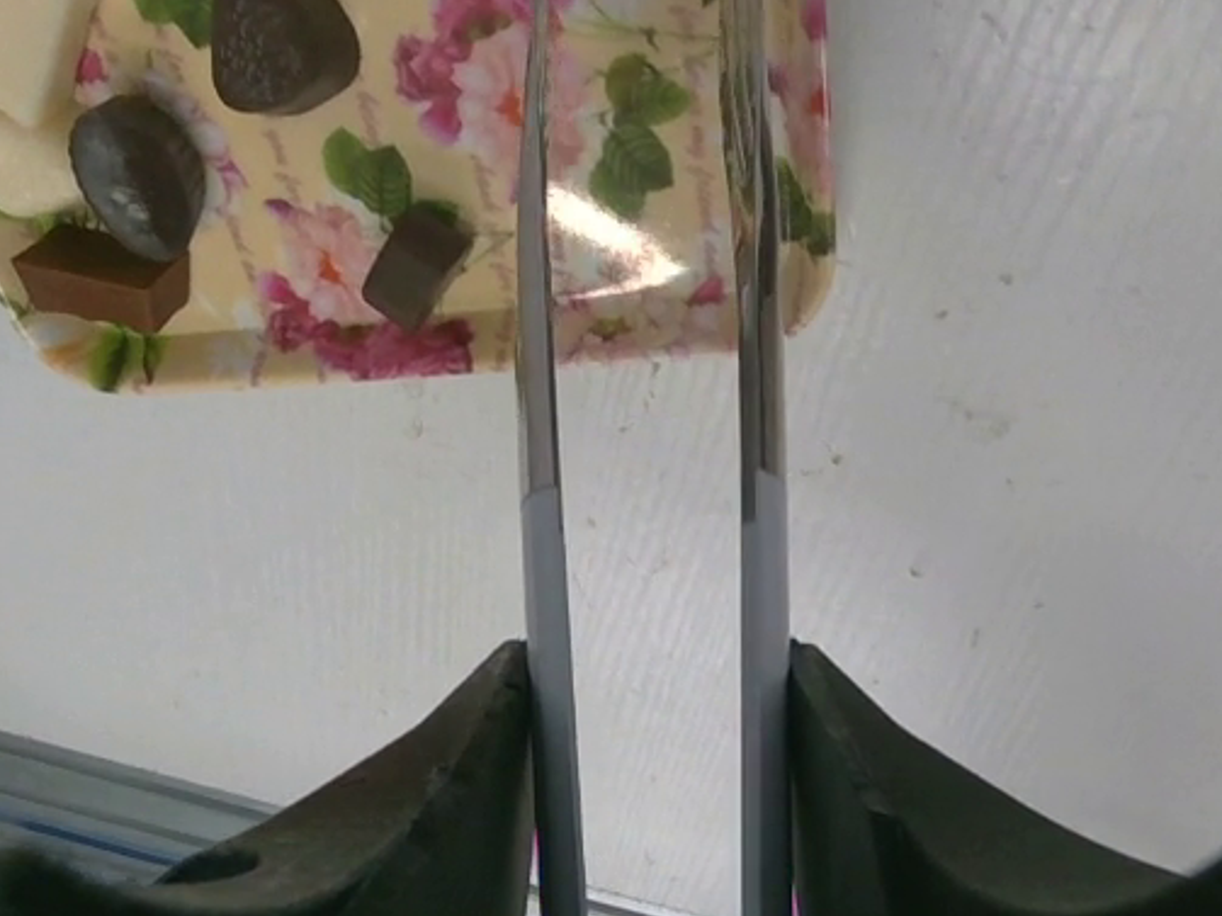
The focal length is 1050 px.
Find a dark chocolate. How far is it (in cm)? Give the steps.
Pixel: (287, 52)
Endpoints: (212, 32), (355, 32)
Apparent size = 355 - 212 = 143 px
Real size ~ 2.9 cm
Distance from the camera = focal length * real size / apparent size = 1050 * 2.9 / 143 = 21.3 cm
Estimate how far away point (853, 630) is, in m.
0.311
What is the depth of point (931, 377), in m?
0.260
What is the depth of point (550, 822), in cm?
12.5
